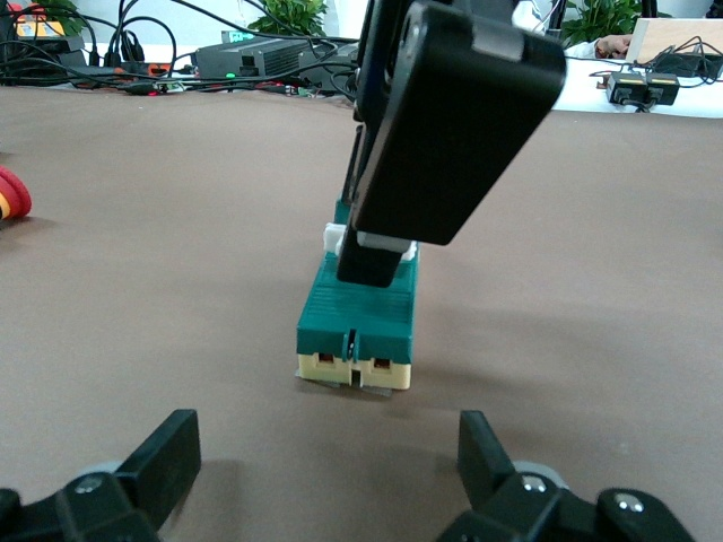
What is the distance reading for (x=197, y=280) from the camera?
0.776 ft

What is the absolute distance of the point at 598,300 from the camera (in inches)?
8.76

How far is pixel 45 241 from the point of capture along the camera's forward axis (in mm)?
272

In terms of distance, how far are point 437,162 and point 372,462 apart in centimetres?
9.9

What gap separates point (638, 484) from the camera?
0.457ft

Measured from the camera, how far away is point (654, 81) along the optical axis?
25.22 inches

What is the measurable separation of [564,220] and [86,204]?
1.125 ft

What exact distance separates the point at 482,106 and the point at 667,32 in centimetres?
133.3

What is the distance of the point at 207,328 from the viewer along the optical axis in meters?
0.20

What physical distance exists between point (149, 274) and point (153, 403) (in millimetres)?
98

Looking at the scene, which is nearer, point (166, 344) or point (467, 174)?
point (467, 174)

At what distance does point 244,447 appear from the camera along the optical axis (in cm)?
15.0

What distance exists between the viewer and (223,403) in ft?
0.55

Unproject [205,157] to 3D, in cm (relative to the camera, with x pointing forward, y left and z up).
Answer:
(40.9, 15.0, 11.1)

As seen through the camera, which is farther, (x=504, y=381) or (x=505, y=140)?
(x=504, y=381)

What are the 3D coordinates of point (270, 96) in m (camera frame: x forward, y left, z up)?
(0.643, 0.139, 0.265)

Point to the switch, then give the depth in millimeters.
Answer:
[356,322], 163 millimeters

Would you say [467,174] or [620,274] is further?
[620,274]
